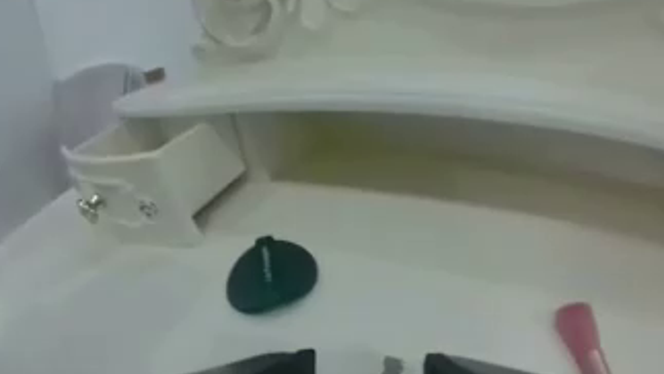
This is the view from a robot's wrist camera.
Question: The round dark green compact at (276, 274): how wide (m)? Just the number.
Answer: 0.05

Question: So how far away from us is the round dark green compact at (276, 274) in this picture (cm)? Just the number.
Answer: 17

